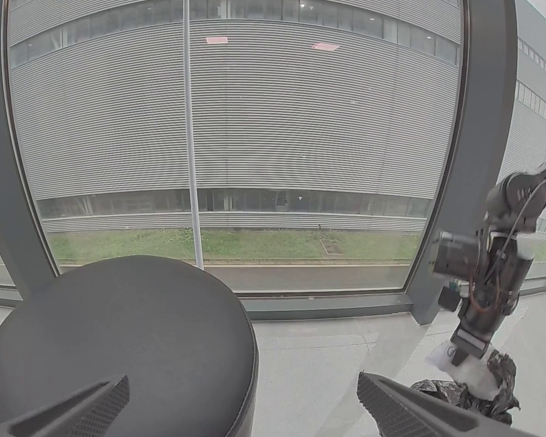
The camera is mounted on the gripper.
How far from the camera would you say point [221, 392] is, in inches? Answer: 6.4 inches.
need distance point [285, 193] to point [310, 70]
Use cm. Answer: 34.1 centimetres.
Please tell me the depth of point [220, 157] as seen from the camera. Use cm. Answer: 64.8 centimetres.
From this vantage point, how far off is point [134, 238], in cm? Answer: 69.5 centimetres.
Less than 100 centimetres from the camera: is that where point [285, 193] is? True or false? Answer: True.
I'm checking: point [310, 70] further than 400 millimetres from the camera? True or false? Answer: True.
